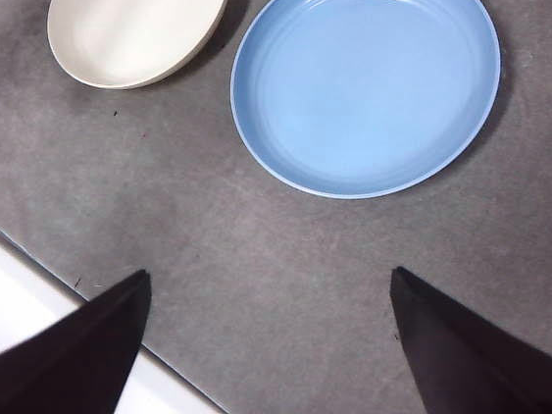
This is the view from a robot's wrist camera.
Input: How far apart are the jaw tips and the white plate at (135, 7)?
Options: 209 mm | 399 mm | 761 mm
Output: 399 mm
Input: camera to the blue plate at (366, 70) distance pls
Options: 947 mm | 576 mm | 351 mm
Output: 351 mm
Input: With depth held fixed, what translation aligns the gripper with the blue plate at (366, 70)?
Options: left 75 mm and down 24 mm | left 75 mm and up 24 mm | right 75 mm and up 24 mm | right 75 mm and down 24 mm
Output: right 75 mm and up 24 mm
